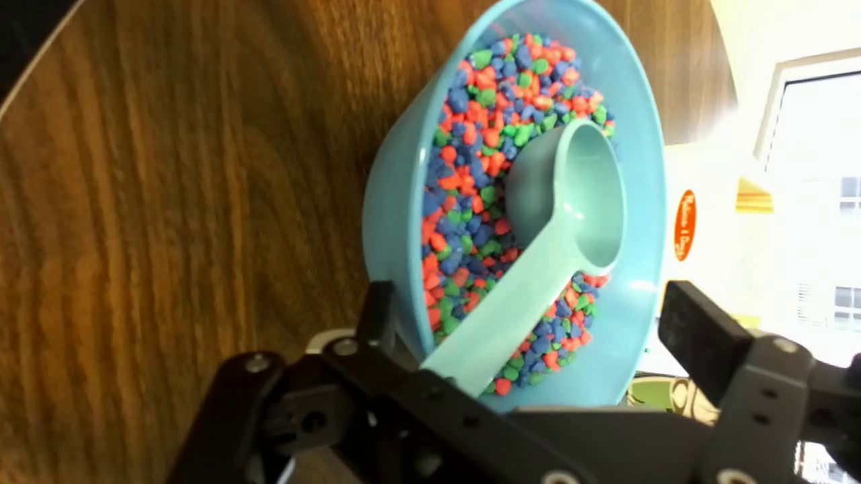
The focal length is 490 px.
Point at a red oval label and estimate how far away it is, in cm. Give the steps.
Pixel: (686, 216)
Edge pixels: (680, 261), (689, 189)
Size in the image = sqrt((689 - 680)**2 + (261 - 189)**2) = 73 px
True size ~ 5.4 cm
Depth = focal length * true size / size in the image = 490 * 5.4 / 73 = 36.2 cm
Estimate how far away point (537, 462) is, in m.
0.072
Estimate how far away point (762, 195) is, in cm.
43.4
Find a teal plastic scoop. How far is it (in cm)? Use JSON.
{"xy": [566, 253], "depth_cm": 17.0}
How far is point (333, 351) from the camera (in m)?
0.112
